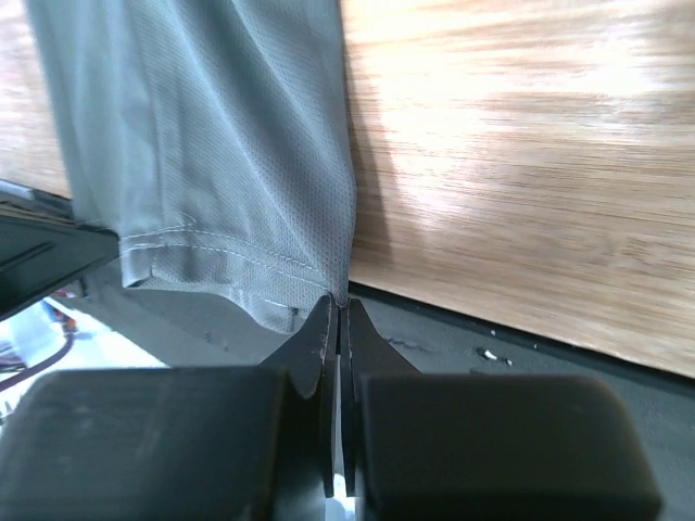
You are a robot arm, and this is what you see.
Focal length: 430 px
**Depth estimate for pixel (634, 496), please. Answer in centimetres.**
That's 2.9 cm.

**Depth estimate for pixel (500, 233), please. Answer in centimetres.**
That's 12.0 cm.

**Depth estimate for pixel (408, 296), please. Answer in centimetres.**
That's 14.8 cm.

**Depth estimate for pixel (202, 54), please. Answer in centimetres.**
That's 15.4 cm.

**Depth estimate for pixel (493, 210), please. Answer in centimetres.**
That's 11.9 cm.

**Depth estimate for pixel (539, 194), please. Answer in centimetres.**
That's 11.0 cm.

